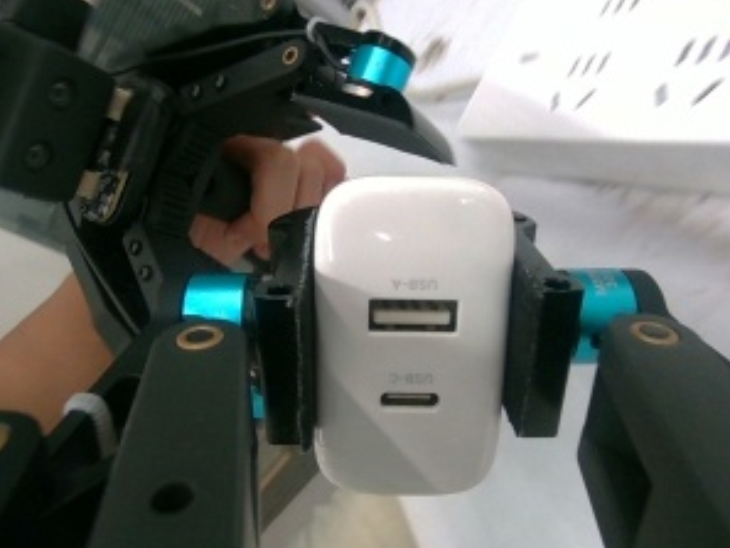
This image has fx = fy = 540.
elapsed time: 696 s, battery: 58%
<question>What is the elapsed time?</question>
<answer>696 s</answer>
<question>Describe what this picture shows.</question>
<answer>A black gripper with bright blue parts holds a white object with two ports, while a person's hand and some black equipment are visible behind it.</answer>
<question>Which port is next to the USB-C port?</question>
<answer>The USB-A port</answer>
<question>how far away is the spot at pixel [303, 190] from the camera in this shot
(in millimeters) Answer in JSON.</question>
<answer>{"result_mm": 223}</answer>
<question>Which is at less depth: the spot at pixel [168, 242] or the spot at pixel [308, 318]? Answer in JSON.</question>
<answer>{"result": "spot at pixel [308, 318]"}</answer>
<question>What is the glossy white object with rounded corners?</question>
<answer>A USB charger</answer>
<question>When you look at this picture and think about how far things are from the camera, which would you say is nearer, the white charger seen at [414, 328] or the spot at pixel [573, 261]? Answer in JSON.</question>
<answer>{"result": "white charger seen at [414, 328]"}</answer>
